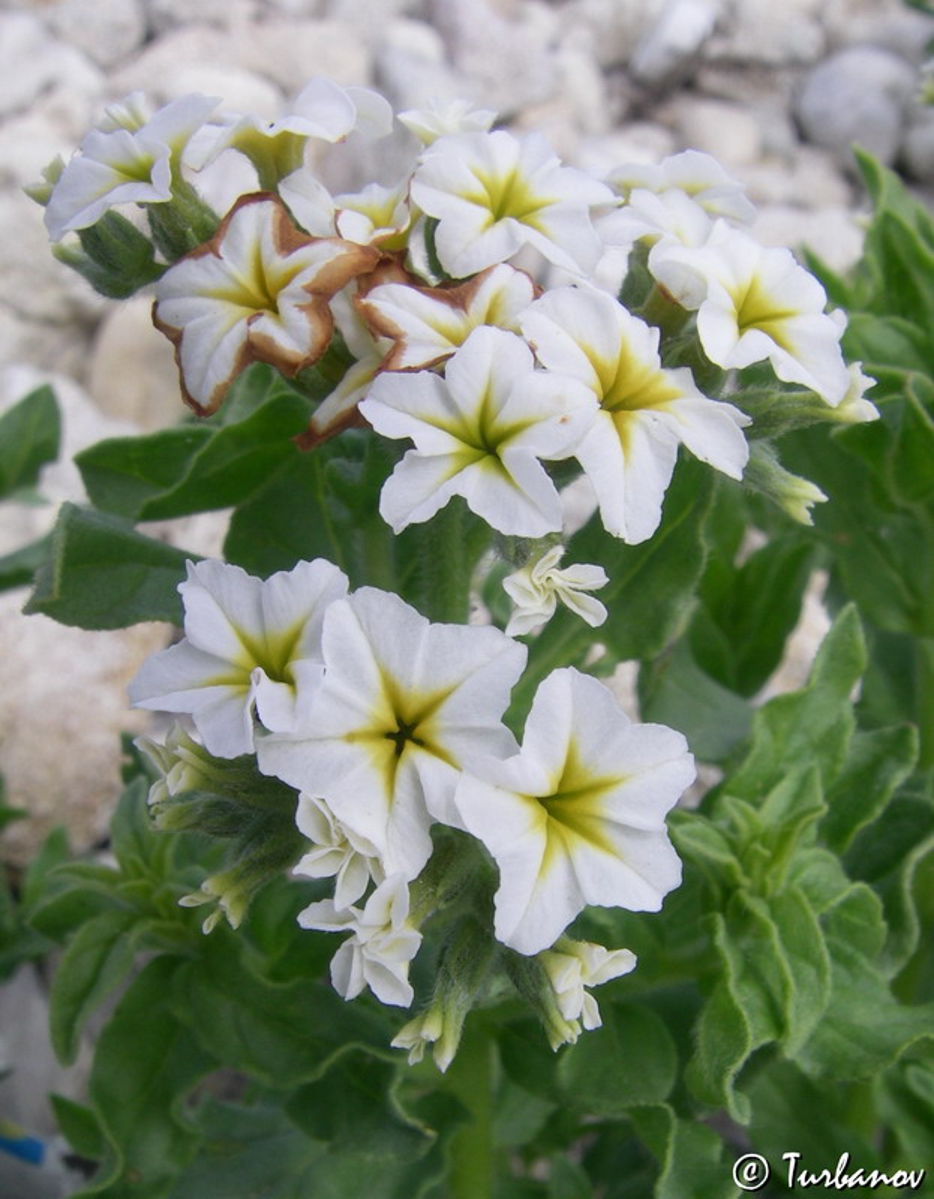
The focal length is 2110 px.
What's the real length of the flower cluster at (480, 417), longest dimension? Answer in a sentence. It comes to about 43 mm.
Find the distance between the fuzzy green leaf at (113, 564) and the camera. Tell me briefly. Around 110 mm.
Please tell me the depth of the flower cluster at (480, 417) as seen from the camera. Answer in a sentence. I'd say 93 mm.
